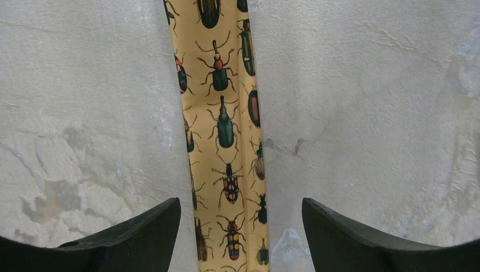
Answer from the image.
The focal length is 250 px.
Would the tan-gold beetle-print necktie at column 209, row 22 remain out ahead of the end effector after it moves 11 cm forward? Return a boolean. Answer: false
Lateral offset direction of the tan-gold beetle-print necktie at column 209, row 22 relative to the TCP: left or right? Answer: left
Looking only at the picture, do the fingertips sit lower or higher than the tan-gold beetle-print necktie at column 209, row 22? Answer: lower
